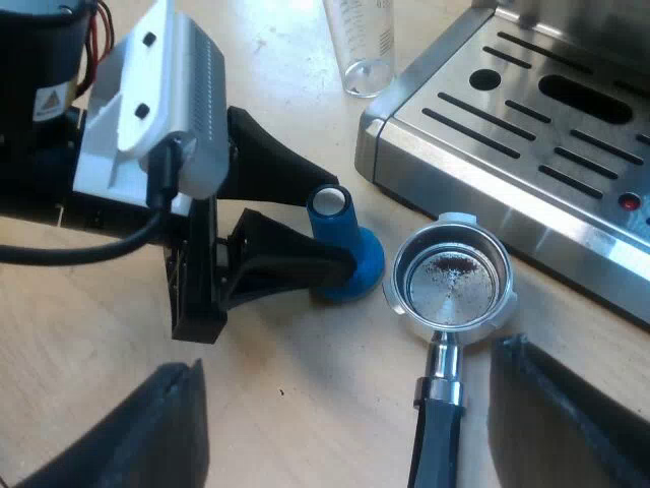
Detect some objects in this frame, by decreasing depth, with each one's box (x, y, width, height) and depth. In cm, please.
clear plastic measuring cup: [323, 0, 72, 98]; 41.9 cm
silver espresso machine: [355, 0, 295, 324]; 35.9 cm
metal portafilter: [384, 214, 133, 274]; 32.3 cm

